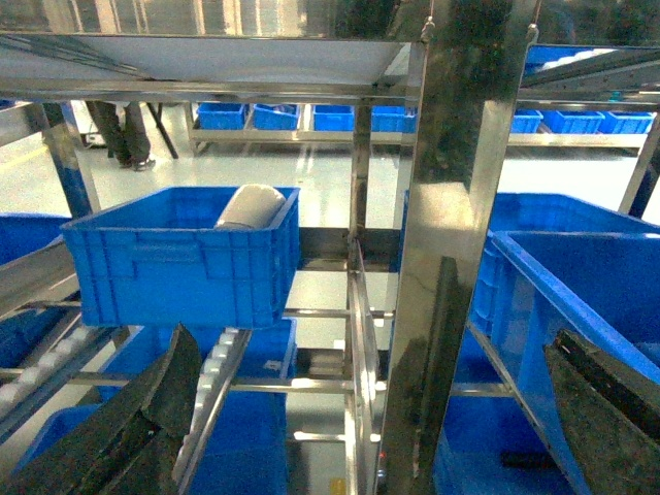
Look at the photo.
Q: please estimate depth for pixel column 83, row 205
In cm, please. Answer in JSON.
A: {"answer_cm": 98.8}
Q: please estimate depth for pixel column 268, row 253
In cm, please. Answer in JSON.
A: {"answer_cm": 61.8}
Q: please estimate depth for pixel column 442, row 76
In cm, please. Answer in JSON.
A: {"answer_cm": 15.6}
Q: please estimate depth for pixel column 625, row 418
In cm, please. Answer in JSON.
A: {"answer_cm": 7.3}
Q: please estimate depth for pixel column 217, row 264
In cm, please. Answer in JSON.
A: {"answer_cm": 61.6}
